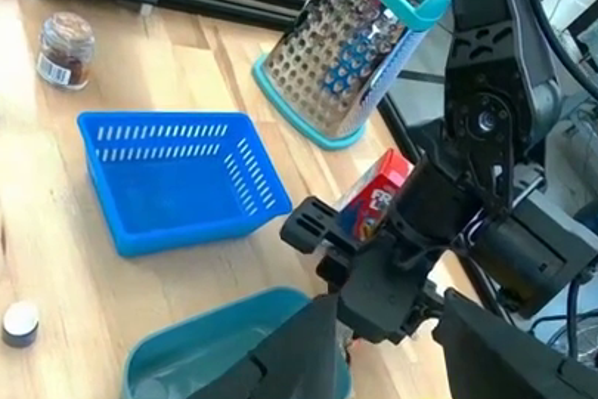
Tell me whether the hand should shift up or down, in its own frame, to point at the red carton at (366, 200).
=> Down.
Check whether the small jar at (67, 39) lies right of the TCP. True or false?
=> False.
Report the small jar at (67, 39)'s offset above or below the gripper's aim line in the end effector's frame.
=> Up 69 millimetres.
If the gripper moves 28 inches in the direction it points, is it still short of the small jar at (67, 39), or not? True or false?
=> False.
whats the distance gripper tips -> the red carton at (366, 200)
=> Around 346 millimetres.
